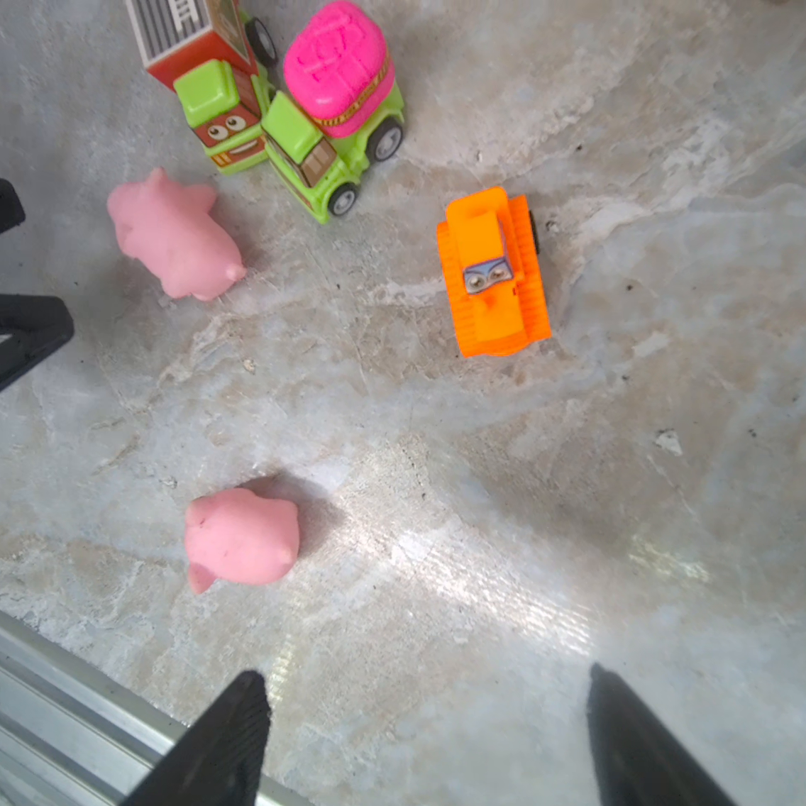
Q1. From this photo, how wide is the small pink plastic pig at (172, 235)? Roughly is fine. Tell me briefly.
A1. 3 centimetres, roughly.

